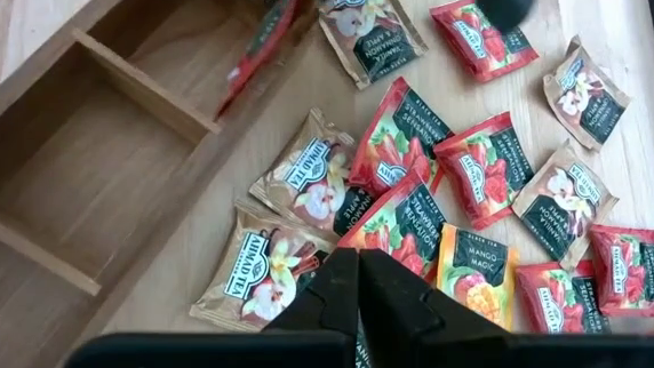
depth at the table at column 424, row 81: 257 mm.
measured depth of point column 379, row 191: 217 mm.
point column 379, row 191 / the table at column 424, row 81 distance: 92 mm.
